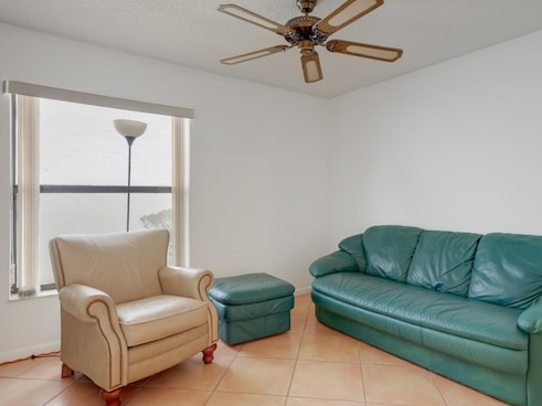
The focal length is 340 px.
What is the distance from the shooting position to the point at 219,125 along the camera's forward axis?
3.62 m

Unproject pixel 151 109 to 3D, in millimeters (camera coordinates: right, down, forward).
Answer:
(-1070, -849, 3222)

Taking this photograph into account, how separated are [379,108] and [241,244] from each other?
7.08 ft

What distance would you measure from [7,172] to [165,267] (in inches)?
52.1

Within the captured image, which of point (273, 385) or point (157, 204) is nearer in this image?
point (273, 385)

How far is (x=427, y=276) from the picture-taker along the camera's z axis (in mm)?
2852

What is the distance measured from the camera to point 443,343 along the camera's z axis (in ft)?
7.04

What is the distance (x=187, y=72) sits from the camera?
343 cm

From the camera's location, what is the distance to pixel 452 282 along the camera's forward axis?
8.80ft

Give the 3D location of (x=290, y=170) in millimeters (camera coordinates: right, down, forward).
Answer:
(251, -394, 4135)

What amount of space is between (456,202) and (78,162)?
3.36 m

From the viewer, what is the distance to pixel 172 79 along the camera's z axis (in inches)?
132

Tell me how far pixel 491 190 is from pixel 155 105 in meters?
3.07

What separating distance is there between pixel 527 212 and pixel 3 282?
402 cm

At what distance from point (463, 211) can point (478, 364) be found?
143cm

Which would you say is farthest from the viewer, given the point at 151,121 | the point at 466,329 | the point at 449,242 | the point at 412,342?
the point at 151,121

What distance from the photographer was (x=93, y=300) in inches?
80.4

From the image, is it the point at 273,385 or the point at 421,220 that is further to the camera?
the point at 421,220

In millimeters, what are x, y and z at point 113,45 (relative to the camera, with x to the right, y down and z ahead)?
(-1309, -1319, 2993)

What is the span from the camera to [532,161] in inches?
98.9

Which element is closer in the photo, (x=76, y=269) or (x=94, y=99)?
(x=76, y=269)

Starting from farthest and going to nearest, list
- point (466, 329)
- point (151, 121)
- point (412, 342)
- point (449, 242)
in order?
point (151, 121) > point (449, 242) > point (412, 342) > point (466, 329)

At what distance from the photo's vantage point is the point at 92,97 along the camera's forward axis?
116 inches
